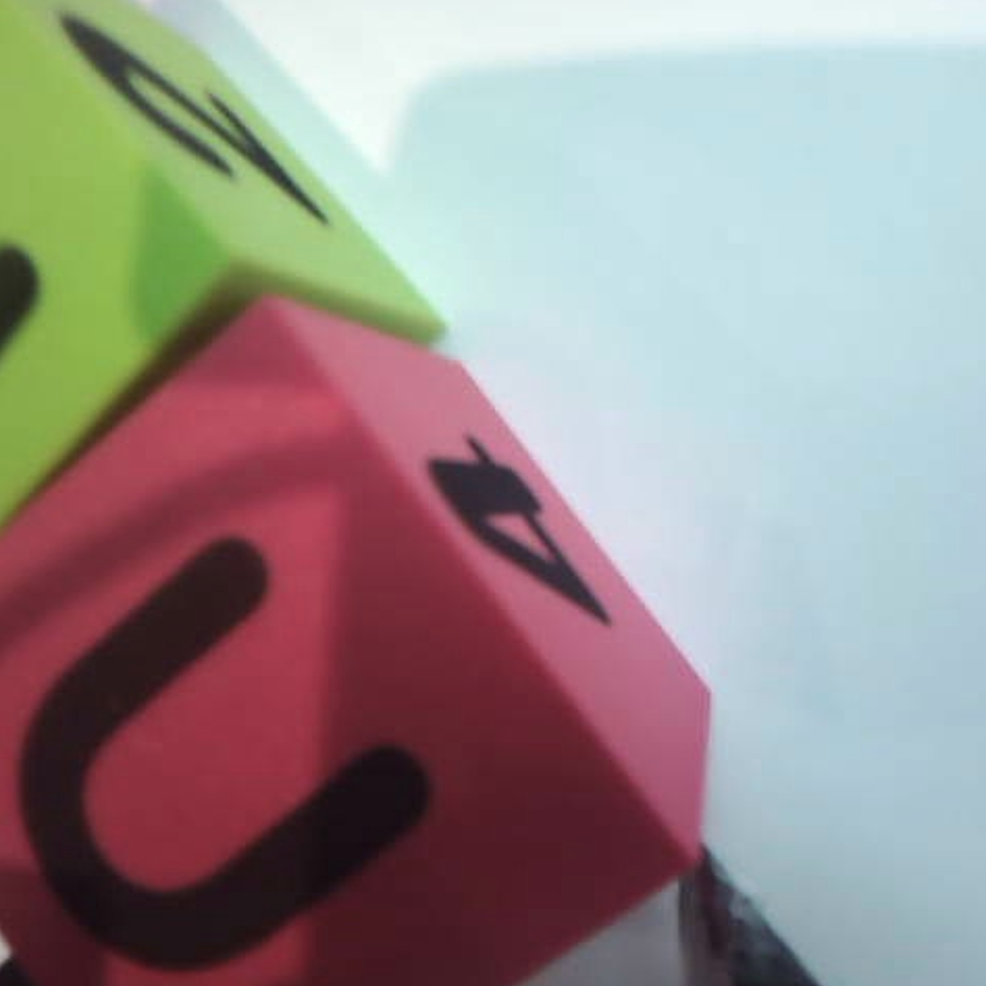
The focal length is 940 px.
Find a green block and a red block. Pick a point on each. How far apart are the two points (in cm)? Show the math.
Green block: at (63, 200), depth ≈ 7.3 cm
Red block: at (298, 702), depth ≈ 7.0 cm
Difference in the image plane ≈ 4.2 cm
Depth difference = 7.3 - 7.0 = 0.3 cm
Distance = √(difference in the image plane² + depth difference²) = √(4.2² + 0.3²) = 4.2 cm
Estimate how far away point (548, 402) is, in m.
0.114
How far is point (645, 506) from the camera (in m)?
0.112
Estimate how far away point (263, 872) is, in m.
0.071
